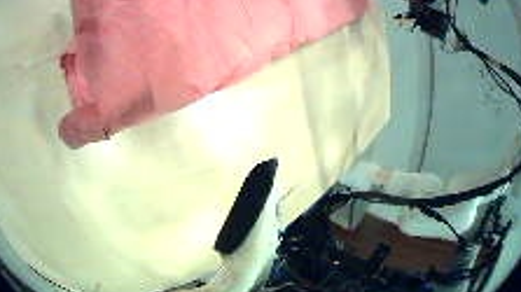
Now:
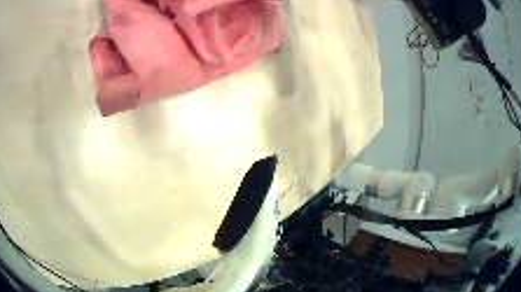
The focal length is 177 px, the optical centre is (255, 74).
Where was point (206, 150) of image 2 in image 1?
[187, 179]
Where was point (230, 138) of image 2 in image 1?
[213, 163]
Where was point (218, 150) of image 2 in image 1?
[200, 177]
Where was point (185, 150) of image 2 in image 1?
[163, 181]
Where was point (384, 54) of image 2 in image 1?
[392, 35]
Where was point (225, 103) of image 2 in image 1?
[203, 126]
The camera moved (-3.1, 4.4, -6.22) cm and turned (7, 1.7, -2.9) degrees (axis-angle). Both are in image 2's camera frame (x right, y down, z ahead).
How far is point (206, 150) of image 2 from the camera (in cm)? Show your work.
In image 1: (187, 179)
Lens distortion: too large to triangulate
Estimated depth ≈ 24.4 cm
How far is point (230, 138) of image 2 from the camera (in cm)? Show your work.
In image 1: (213, 163)
Lens distortion: too large to triangulate
Estimated depth ≈ 26.7 cm
